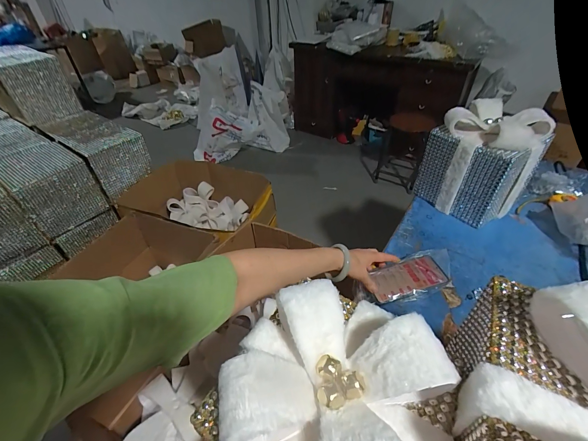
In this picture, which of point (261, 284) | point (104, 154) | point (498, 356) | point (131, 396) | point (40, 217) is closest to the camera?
point (498, 356)

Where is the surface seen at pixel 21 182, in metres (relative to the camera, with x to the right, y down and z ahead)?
(-1.182, -0.167, 1.232)

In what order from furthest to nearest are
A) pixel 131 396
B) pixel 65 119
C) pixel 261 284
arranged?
pixel 65 119
pixel 131 396
pixel 261 284

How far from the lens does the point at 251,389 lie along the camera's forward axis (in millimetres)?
236

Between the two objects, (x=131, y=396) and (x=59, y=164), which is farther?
(x=59, y=164)

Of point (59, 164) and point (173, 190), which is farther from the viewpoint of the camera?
point (173, 190)

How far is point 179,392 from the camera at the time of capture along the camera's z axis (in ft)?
2.744

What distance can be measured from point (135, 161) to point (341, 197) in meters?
1.404

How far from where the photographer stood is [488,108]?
2.768ft

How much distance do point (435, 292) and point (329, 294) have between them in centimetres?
40.0

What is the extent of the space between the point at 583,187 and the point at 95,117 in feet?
7.542

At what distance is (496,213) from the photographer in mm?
813

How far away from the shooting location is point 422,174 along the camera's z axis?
888 millimetres

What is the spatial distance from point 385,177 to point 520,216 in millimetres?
1611

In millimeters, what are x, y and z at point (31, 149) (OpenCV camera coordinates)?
(-1312, -356, 1422)

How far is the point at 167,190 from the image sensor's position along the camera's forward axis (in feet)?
5.801

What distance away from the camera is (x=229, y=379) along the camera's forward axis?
247mm

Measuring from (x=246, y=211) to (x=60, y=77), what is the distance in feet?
4.649

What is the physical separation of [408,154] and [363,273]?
244.4cm

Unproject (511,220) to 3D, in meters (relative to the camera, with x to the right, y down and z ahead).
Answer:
(0.630, -0.001, 0.822)

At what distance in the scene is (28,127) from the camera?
1.612 meters

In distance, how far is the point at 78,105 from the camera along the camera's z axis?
1.715 m

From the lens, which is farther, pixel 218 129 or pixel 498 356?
pixel 218 129
